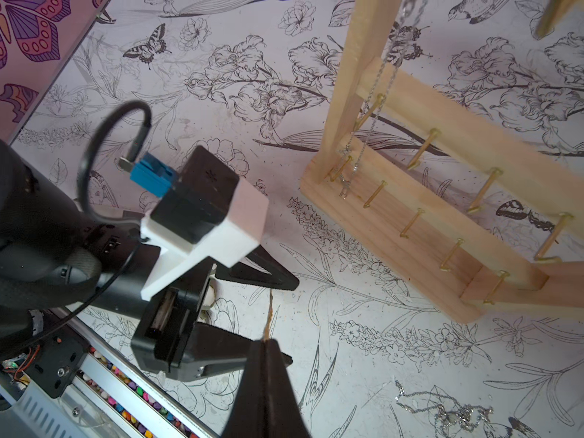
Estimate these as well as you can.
Seen from the camera, the surface at (138, 58) lies further off than the surface at (204, 195) by about 12 in.
The camera sees the surface at (218, 130) at a depth of 14 in.
The surface at (534, 183) is at a depth of 6 in.
Of the two, the surface at (255, 273) and the surface at (64, 294), the one nearest the camera is the surface at (64, 294).
